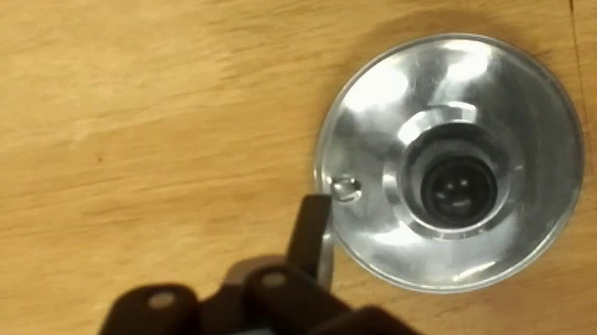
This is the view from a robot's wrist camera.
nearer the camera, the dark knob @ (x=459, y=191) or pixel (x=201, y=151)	the dark knob @ (x=459, y=191)
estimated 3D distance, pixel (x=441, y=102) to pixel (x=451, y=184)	3 centimetres
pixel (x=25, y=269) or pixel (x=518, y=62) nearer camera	pixel (x=518, y=62)
